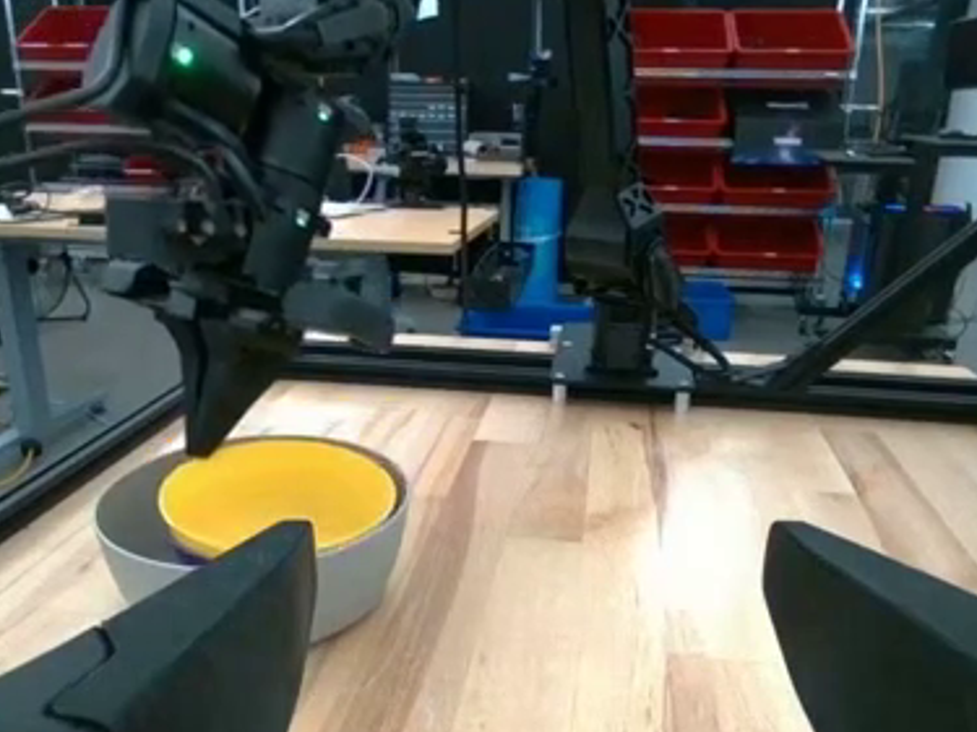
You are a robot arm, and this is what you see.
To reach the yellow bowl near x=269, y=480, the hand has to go left.
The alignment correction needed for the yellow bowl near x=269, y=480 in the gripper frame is 125 millimetres to the left and 140 millimetres down.
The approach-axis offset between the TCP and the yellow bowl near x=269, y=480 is 340 millimetres.
